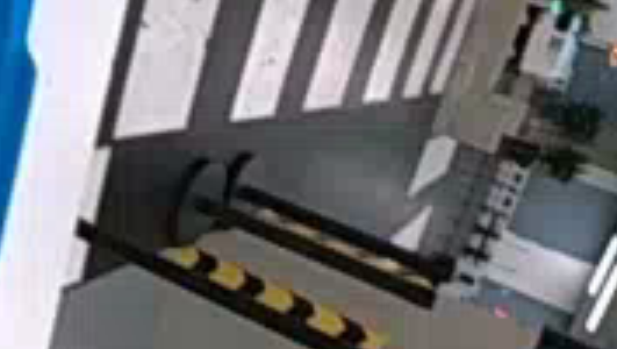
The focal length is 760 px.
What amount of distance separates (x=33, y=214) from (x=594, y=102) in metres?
13.63

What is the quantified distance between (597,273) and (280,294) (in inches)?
453.03

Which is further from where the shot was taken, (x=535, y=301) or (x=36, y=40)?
(x=535, y=301)

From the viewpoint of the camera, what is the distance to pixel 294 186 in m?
3.71

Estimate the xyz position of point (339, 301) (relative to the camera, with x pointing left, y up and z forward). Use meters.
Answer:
(-0.103, -0.449, 2.647)

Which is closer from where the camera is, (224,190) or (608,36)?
(224,190)

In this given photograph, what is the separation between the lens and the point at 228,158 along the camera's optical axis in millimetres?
2806

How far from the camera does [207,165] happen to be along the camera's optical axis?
261.0cm

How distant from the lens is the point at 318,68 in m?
3.37

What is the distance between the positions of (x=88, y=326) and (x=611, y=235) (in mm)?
12478

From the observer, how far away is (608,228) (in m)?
13.35

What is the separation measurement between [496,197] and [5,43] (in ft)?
45.18

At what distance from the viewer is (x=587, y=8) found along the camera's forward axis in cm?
934.9

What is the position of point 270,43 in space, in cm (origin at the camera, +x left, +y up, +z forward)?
(14.7, 47.0, 278.0)

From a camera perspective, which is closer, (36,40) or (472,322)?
(36,40)

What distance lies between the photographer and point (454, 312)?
2.89 meters

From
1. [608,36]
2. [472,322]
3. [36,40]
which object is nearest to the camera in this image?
[36,40]

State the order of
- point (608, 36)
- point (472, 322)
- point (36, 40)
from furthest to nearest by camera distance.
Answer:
point (608, 36), point (472, 322), point (36, 40)

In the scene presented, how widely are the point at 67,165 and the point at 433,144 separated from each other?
6801mm

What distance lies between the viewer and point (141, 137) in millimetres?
2150

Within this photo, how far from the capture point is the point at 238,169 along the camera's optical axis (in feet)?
9.59

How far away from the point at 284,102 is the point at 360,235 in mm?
719

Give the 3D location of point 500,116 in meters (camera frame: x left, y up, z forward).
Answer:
(-1.775, 0.525, 7.403)
